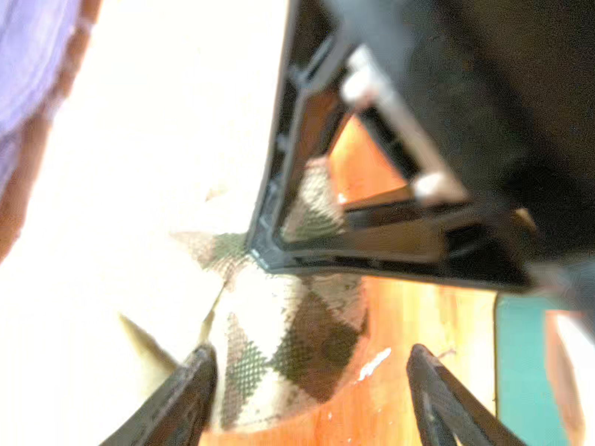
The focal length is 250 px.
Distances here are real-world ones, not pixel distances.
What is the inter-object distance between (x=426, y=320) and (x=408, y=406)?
5.8 centimetres

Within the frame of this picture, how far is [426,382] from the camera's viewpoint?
0.261ft

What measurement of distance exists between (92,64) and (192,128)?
0.119ft

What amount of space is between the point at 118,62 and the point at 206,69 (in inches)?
1.19

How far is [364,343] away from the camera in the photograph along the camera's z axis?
9.6cm

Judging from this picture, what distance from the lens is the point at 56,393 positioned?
98mm

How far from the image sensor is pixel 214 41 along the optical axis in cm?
10.7

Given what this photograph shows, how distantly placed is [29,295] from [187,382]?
6.4 centimetres

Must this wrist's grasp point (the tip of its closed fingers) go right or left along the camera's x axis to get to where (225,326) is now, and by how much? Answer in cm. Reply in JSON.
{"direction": "left", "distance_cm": 3.0}

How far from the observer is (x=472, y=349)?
0.668ft

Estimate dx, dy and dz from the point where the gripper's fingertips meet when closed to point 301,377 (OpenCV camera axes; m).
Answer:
(-0.003, -0.001, -0.012)

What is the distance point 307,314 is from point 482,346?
213 millimetres

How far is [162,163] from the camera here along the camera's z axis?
104 mm

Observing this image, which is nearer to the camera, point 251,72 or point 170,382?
point 170,382

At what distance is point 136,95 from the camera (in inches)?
3.86

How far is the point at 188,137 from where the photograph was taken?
0.349ft

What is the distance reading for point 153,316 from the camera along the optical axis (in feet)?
0.353

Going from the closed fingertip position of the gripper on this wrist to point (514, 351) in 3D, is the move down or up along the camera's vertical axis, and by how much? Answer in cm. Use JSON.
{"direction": "down", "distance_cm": 5.0}

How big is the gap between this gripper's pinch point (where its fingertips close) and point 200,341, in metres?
0.045

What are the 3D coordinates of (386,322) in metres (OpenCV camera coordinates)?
(0.058, 0.061, 0.161)

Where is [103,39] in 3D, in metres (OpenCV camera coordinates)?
(-0.069, -0.062, 0.093)

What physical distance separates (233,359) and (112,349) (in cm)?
5.3

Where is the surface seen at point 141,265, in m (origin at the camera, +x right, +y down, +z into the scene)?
(-0.062, 0.016, 0.104)

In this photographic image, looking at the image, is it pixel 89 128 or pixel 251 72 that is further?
pixel 251 72
